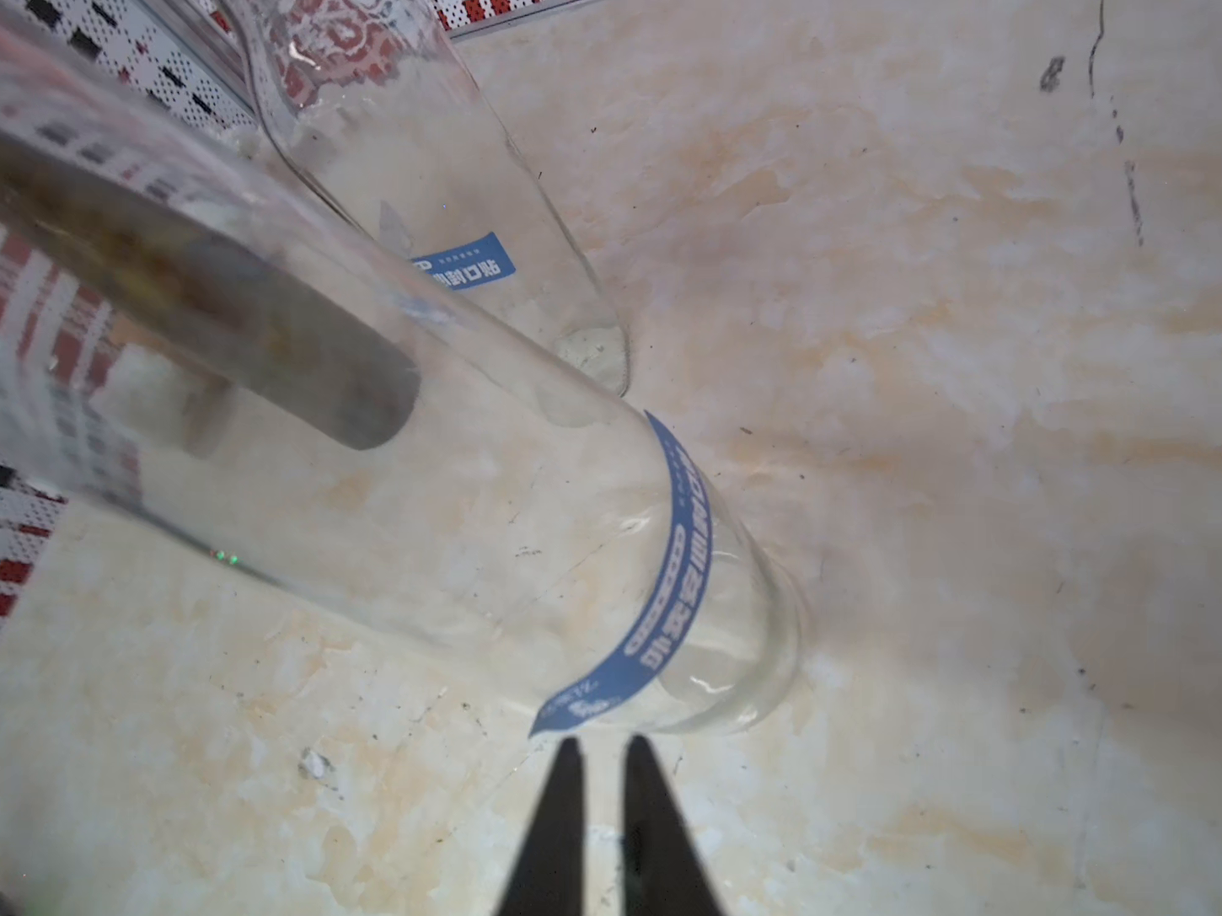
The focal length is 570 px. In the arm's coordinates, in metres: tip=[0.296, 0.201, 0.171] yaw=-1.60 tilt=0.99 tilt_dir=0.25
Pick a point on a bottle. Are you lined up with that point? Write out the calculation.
Bottle: at (382, 127)
Where the gripper would land if lowered vertically: (755, 771)
Offset right in the picture ≈ -0.065 m
Offset up in the picture ≈ 0.165 m
Picture right, in the arm's axes = (cos(yaw), sin(yaw)) = (cos(-1.60), sin(-1.60)) = (-0.029, -1.000)
Picture up, in the arm's axes = (-sin(yaw), cos(yaw)) = (1.000, -0.029)
Move = offset right * picture right + offset up * picture up = -0.065 * (-0.029, -1.000) + 0.165 * (1.000, -0.029) = (0.167, 0.060) m
Goal = tip + move = (0.296, 0.201) + (0.167, 0.060) = (0.463, 0.261) m
Distance to move = sqrt(0.167^2 + 0.060^2) = 0.177 m
Lined up (within 0.02 m)? 0.177 >= 0.02, so no
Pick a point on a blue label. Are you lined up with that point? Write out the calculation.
Blue label: at (472, 264)
Where the gripper would land if lowered vertically: (755, 771)
Offset right in the picture ≈ -0.066 m
Offset up in the picture ≈ 0.160 m
Picture right, in the arm's axes = (cos(yaw), sin(yaw)) = (cos(-1.60), sin(-1.60)) = (-0.029, -1.000)
Picture up, in the arm's axes = (-sin(yaw), cos(yaw)) = (1.000, -0.029)
Move = offset right * picture right + offset up * picture up = -0.066 * (-0.029, -1.000) + 0.160 * (1.000, -0.029) = (0.162, 0.061) m
Goal = tip + move = (0.296, 0.201) + (0.162, 0.061) = (0.458, 0.262) m
Distance to move = sqrt(0.162^2 + 0.061^2) = 0.173 m
Lined up (within 0.02 m)? 0.173 >= 0.02, so no
